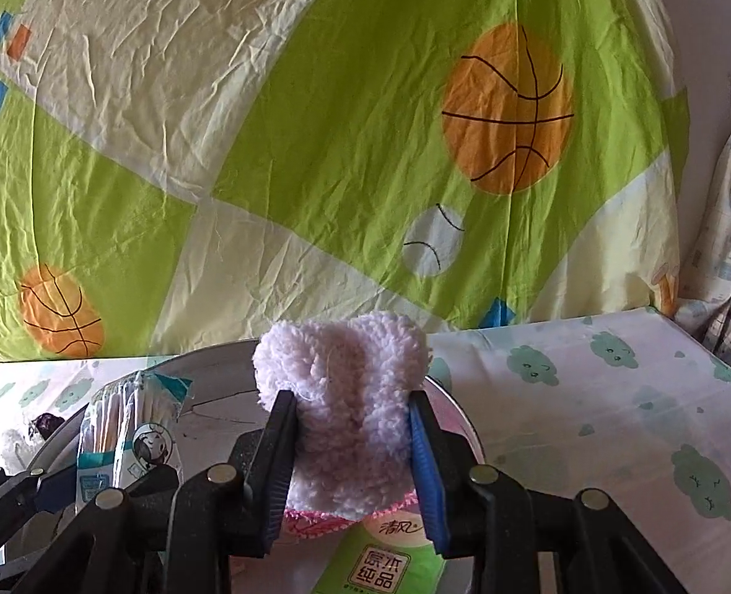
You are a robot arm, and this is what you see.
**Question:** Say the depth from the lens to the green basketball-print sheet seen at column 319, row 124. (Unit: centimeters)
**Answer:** The green basketball-print sheet seen at column 319, row 124 sits about 31.2 centimeters away.

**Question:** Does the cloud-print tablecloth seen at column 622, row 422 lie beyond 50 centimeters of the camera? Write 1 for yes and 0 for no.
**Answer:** 0

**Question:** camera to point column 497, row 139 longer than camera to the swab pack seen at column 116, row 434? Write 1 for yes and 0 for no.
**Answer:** 1

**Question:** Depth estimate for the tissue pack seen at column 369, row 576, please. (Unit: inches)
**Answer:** Approximately 5.1 inches.

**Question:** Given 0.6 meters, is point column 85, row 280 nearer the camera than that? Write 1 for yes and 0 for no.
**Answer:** 1

